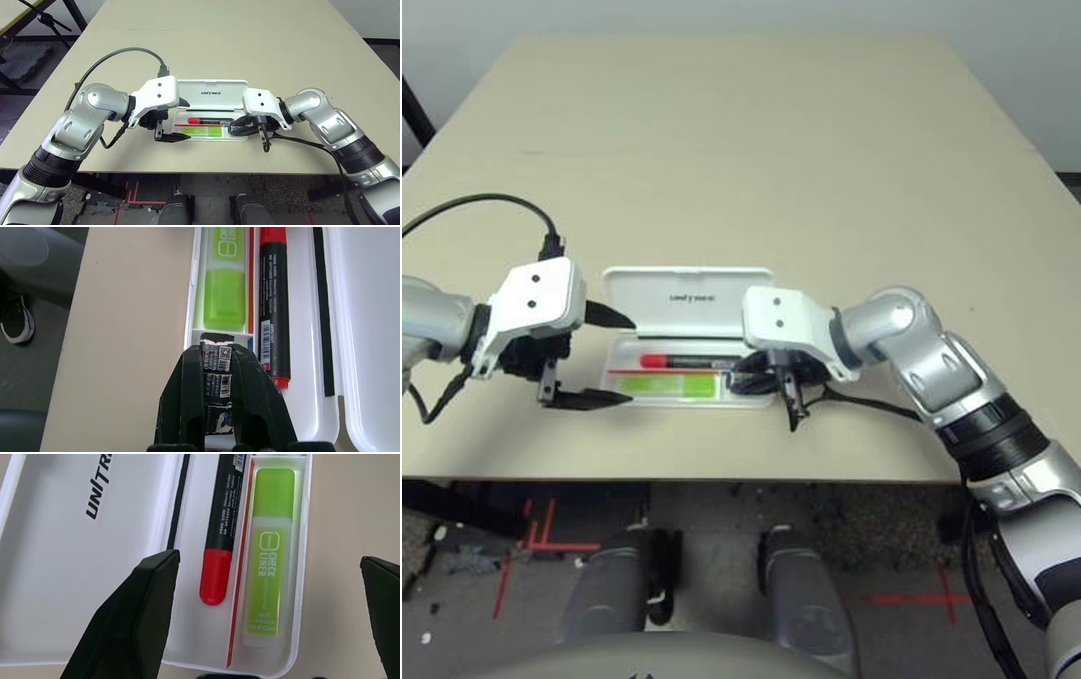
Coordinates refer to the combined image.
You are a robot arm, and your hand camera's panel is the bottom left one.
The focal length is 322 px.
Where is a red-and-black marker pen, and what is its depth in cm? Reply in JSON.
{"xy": [222, 512], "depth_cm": 20.0}
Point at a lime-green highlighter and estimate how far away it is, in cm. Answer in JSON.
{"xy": [269, 556], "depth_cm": 19.1}
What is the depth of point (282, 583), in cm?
18.8
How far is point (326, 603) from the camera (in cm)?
19.2
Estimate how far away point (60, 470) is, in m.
0.155
